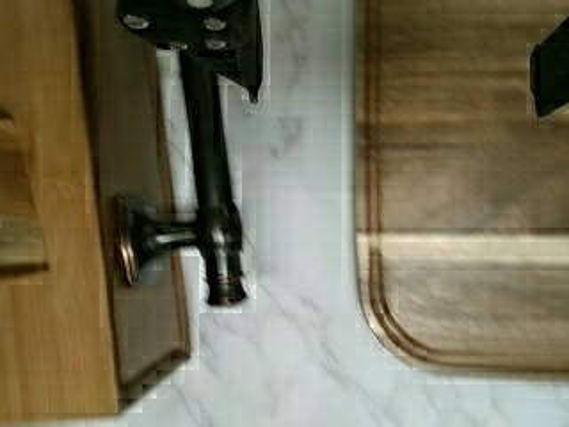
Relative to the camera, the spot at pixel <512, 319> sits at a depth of 355 mm.
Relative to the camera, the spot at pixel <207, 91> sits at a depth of 312 mm.
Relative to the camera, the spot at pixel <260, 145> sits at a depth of 390 mm.
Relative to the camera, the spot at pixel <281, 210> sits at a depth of 388 mm.
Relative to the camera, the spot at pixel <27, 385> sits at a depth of 271 mm.
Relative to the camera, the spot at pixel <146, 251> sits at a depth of 302 mm.
